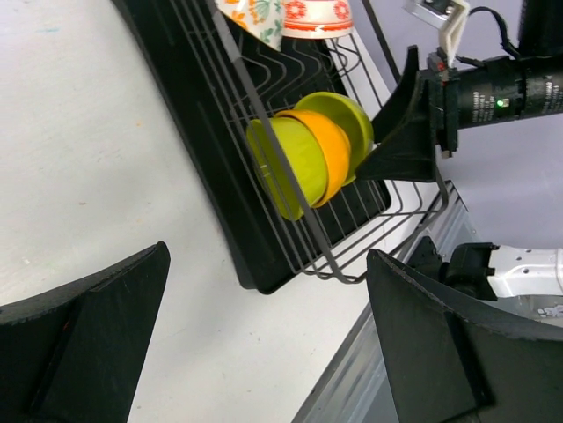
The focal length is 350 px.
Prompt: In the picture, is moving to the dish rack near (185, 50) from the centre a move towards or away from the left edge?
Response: Towards

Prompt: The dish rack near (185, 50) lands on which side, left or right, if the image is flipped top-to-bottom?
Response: Left

